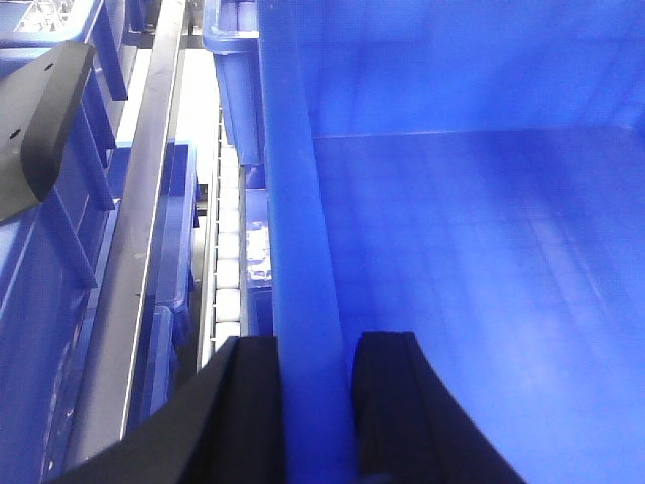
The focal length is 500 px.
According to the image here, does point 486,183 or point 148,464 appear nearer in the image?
point 148,464

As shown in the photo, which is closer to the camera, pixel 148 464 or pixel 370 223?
pixel 148 464

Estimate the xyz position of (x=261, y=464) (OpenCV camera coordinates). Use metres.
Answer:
(-0.008, 0.037, 0.077)

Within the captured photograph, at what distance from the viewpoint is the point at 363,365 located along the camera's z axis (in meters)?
0.099

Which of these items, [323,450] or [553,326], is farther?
[553,326]

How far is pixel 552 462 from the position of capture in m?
0.252

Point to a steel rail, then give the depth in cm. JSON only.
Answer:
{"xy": [142, 233], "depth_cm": 45.6}

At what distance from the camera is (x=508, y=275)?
0.320m

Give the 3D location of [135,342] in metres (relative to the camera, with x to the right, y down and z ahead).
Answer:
(-0.138, 0.095, 0.390)

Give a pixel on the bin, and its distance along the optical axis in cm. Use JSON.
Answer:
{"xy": [454, 251], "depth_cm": 32.6}

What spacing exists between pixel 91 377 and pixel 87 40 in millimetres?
268

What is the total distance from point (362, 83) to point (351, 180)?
0.221 feet

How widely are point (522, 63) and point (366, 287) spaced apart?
0.603ft

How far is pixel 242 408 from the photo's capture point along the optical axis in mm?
90

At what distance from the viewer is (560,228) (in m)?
0.344

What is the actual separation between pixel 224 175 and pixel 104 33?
0.670 ft

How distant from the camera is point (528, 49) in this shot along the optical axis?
0.327m

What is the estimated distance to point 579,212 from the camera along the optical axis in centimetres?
35.3

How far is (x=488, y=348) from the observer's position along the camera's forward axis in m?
0.290
